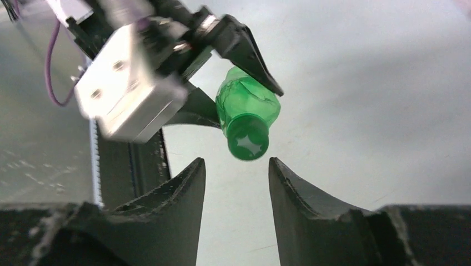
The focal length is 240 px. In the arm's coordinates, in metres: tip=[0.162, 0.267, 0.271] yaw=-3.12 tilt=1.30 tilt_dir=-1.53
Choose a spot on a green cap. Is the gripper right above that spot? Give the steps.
Green cap: at (247, 128)
Spot straight below the gripper: (248, 208)
Offset right in the image ≈ 0.008 m
Offset up in the image ≈ 0.027 m
Image right, in the arm's axes = (cos(yaw), sin(yaw)) = (cos(-3.12), sin(-3.12)) = (-1.000, -0.022)
Image up, in the arm's axes = (-sin(yaw), cos(yaw)) = (0.022, -1.000)
Move = offset right × image right + offset up × image up = 0.008 × (-1.000, -0.022) + 0.027 × (0.022, -1.000) = (-0.007, -0.027) m
New position = tip + move = (0.162, 0.267) + (-0.007, -0.027) = (0.155, 0.240) m
Distance to move = √((-0.007)² + (-0.027)²) = 0.028 m
Lined up (within 0.02 m)? 0.028 ≥ 0.02, so no
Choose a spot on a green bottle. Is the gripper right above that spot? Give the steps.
Green bottle: at (247, 103)
Spot straight below the gripper: (248, 208)
Offset right in the image ≈ 0.007 m
Offset up in the image ≈ 0.058 m
Image right, in the arm's axes = (cos(yaw), sin(yaw)) = (cos(-3.12), sin(-3.12)) = (-1.000, -0.022)
Image up, in the arm's axes = (-sin(yaw), cos(yaw)) = (0.022, -1.000)
Move = offset right × image right + offset up × image up = 0.007 × (-1.000, -0.022) + 0.058 × (0.022, -1.000) = (-0.006, -0.058) m
New position = tip + move = (0.162, 0.267) + (-0.006, -0.058) = (0.156, 0.209) m
Distance to move = √((-0.006)² + (-0.058)²) = 0.058 m
Lined up (within 0.02 m)? 0.058 ≥ 0.02, so no
